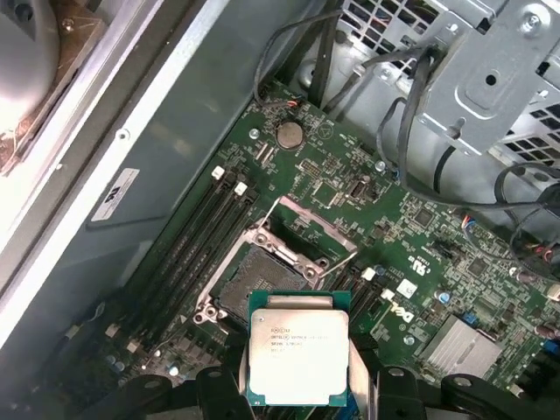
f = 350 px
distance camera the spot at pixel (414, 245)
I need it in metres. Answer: 0.276m
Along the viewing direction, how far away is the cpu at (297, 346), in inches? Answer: 5.7in
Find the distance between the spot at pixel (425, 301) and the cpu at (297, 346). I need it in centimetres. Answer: 17.3cm
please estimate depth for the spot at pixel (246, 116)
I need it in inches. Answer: 10.7in
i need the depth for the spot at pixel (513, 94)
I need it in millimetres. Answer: 187mm
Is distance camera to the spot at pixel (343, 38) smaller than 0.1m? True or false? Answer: false
